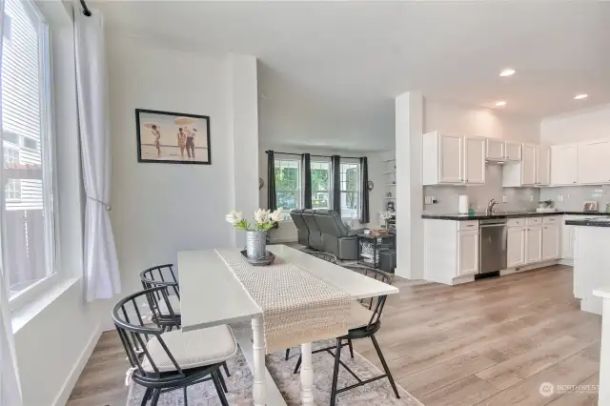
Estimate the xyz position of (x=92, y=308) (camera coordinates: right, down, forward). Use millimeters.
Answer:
(-1820, 904, 2555)

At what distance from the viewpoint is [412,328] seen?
8.86 ft

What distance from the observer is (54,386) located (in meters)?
1.66

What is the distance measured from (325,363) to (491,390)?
1.04 meters

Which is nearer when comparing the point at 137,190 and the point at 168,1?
the point at 168,1

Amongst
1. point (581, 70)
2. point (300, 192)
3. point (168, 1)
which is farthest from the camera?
point (300, 192)

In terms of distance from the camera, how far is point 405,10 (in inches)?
93.4

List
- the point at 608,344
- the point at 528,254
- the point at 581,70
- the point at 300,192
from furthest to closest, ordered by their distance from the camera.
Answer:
the point at 300,192 → the point at 528,254 → the point at 581,70 → the point at 608,344

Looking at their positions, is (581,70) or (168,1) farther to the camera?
(581,70)

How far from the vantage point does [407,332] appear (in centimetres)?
262

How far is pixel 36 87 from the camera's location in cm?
195

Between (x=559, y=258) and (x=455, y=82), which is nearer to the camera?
(x=455, y=82)

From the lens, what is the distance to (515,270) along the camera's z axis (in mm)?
4664

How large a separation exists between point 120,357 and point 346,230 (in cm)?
387

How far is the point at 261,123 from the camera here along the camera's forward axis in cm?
570

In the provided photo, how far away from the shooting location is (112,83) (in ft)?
8.98

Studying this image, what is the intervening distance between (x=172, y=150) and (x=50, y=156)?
101cm

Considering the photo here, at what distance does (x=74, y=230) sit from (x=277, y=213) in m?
1.60

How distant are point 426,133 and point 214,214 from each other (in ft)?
10.5

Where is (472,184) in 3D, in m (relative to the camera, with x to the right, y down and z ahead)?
(2.58, -0.29, 4.59)

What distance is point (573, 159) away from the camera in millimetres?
5152

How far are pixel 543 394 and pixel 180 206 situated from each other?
10.3 feet

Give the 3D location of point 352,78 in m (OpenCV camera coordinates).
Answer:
(0.59, -1.57, 3.75)
